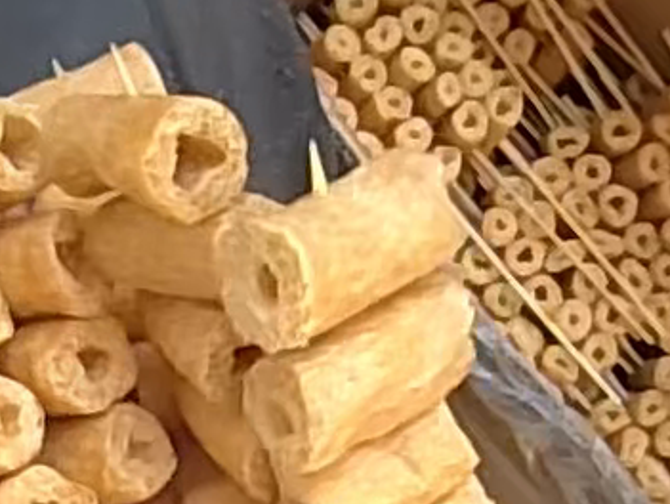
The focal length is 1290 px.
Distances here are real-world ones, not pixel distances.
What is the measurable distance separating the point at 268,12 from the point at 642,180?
29.0 cm

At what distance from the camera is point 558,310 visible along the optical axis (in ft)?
2.009

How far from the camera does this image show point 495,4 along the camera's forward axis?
655 mm

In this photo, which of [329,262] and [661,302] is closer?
[329,262]

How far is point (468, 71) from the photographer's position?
0.608 m

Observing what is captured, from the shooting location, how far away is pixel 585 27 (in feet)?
2.158

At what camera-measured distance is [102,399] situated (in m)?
0.232

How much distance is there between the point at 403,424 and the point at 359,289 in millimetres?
33

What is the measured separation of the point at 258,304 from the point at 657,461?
1.569ft

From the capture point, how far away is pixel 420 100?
1.981ft

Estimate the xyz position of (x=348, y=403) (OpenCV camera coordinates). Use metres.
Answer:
(0.002, 0.024, 0.199)

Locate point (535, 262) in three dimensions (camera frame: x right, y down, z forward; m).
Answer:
(0.095, 0.005, 0.615)

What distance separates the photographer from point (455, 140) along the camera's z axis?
59.8 cm

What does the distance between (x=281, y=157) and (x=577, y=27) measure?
0.972 ft

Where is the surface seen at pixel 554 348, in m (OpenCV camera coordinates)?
(0.104, 0.046, 0.613)

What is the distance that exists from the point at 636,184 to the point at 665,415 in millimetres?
114

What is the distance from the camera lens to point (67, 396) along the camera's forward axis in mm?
226

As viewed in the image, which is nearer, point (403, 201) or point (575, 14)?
point (403, 201)

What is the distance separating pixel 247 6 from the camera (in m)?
0.387

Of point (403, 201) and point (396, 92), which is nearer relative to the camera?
point (403, 201)

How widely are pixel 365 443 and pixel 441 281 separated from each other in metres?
0.030
